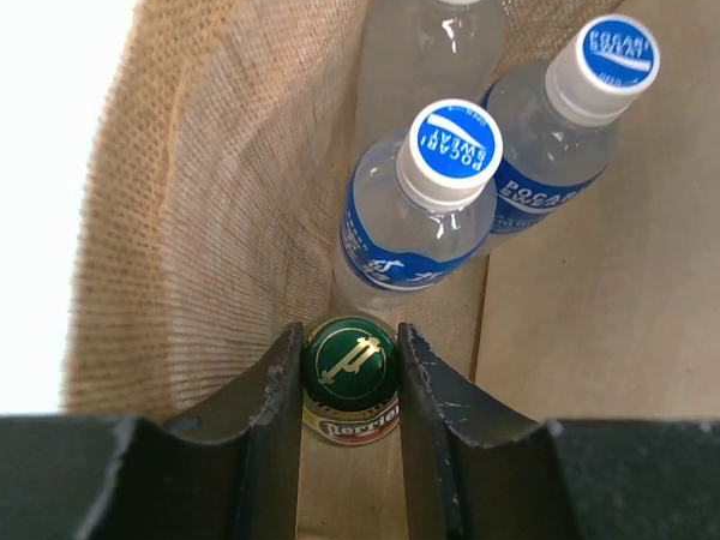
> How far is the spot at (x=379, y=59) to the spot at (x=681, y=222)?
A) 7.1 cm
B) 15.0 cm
B
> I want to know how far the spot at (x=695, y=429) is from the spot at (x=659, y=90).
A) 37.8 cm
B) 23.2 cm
B
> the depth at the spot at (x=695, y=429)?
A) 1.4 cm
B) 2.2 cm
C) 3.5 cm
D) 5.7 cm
C
